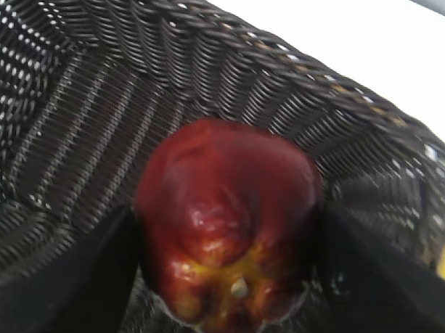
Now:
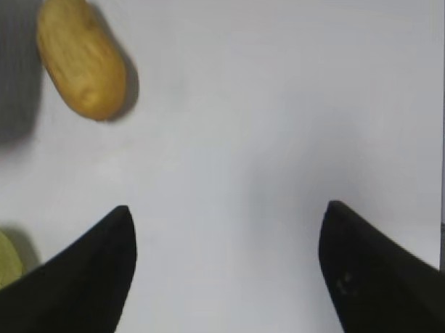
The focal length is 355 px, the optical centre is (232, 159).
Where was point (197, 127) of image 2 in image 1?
out of view
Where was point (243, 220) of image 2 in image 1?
out of view
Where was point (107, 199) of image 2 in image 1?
out of view
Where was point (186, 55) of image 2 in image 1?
out of view
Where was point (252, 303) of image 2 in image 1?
out of view
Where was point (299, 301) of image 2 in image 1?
out of view
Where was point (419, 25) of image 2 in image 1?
out of view
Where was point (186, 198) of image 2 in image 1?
out of view
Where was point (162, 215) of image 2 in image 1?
out of view
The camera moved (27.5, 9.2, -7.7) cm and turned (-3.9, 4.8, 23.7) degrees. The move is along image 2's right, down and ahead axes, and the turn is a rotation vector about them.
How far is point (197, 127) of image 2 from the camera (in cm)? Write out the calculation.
Same point in image 1: out of view, so can't triangulate
Estimated depth ≈ 36.3 cm
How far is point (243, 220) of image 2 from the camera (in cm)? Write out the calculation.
Same point in image 1: out of view, so can't triangulate
Estimated depth ≈ 36.7 cm
